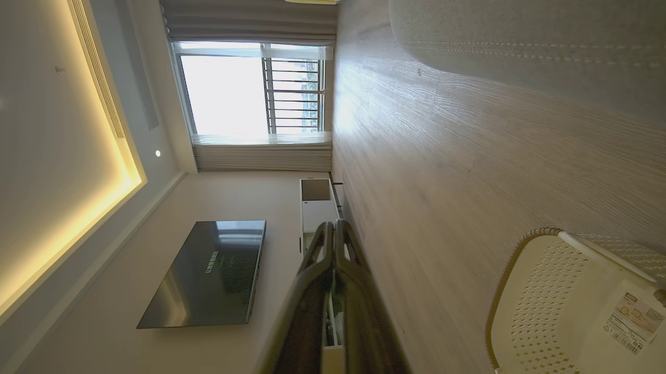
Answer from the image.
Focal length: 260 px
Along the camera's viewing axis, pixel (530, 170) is 2 feet out.
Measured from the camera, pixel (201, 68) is 11 feet away.
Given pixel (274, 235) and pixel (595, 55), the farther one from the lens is pixel (274, 235).
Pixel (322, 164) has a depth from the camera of 13 feet.
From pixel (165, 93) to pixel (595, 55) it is 13 feet.
